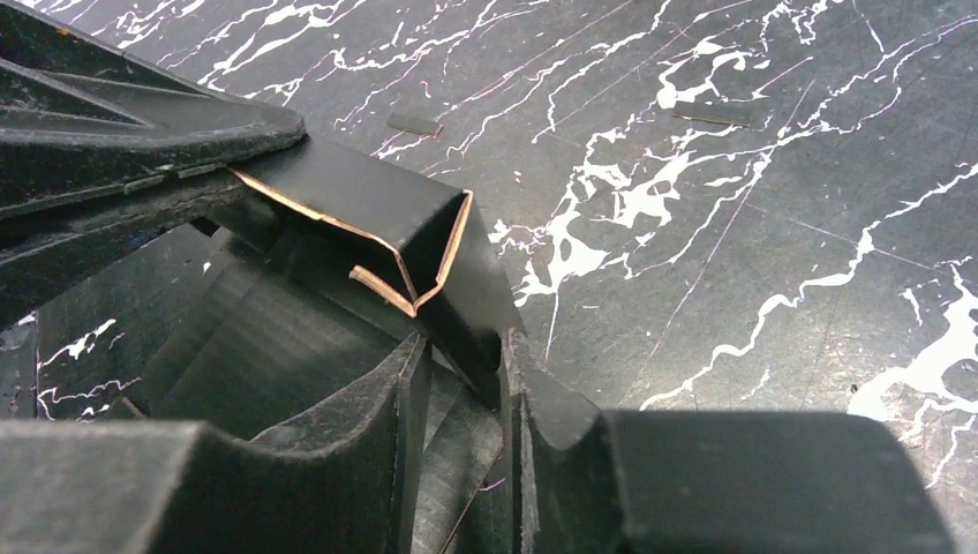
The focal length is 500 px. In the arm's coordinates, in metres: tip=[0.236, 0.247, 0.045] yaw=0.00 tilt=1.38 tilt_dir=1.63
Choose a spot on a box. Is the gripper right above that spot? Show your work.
Box: pixel (381, 202)
Spot straight below the gripper: (463, 341)
Offset right in the image ≈ -0.005 m
Offset up in the image ≈ 0.017 m
Image right, in the arm's axes = (cos(yaw), sin(yaw)) = (cos(0.00), sin(0.00)) = (1.000, 0.000)
Image up, in the arm's axes = (-sin(yaw), cos(yaw)) = (0.000, 1.000)
Move = offset right * image right + offset up * image up = -0.005 * (1.000, 0.000) + 0.017 * (0.000, 1.000) = (-0.005, 0.017) m
Goal = tip + move = (0.236, 0.247) + (-0.005, 0.017) = (0.231, 0.264) m
Length of the move = sqrt((-0.005)^2 + 0.017^2) = 0.018 m
Lined up (within 0.02 m)? 0.018 < 0.02, so yes
